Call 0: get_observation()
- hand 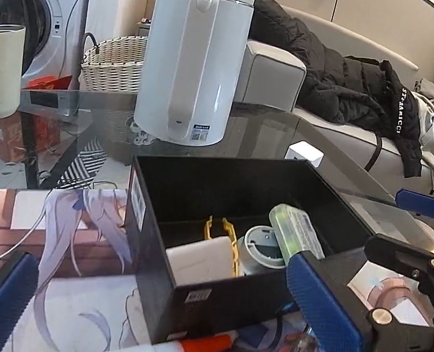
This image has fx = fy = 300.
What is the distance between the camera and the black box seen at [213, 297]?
14.8cm
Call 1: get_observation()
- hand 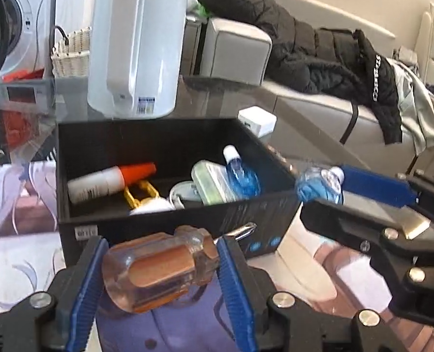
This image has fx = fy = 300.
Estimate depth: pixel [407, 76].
110.3cm
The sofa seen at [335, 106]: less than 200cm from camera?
yes
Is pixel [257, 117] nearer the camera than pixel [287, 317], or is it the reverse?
pixel [287, 317]
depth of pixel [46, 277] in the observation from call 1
18.0cm
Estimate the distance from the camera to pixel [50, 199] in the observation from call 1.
24.2cm
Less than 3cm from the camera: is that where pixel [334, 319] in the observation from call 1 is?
no
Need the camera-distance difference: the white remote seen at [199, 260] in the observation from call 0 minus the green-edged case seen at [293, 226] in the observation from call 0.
-5.8cm
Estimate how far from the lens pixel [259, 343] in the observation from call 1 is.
7.0cm
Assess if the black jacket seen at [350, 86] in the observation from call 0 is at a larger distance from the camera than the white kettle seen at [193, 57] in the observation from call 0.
yes
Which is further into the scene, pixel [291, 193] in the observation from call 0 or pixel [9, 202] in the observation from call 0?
pixel [291, 193] in the observation from call 0
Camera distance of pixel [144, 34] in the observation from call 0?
115.7cm
